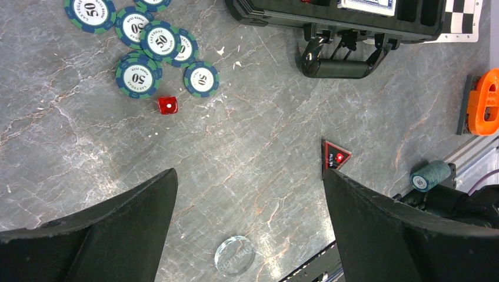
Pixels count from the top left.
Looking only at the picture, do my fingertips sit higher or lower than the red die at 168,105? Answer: lower
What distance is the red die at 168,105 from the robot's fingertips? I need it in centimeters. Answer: 15.2 centimeters
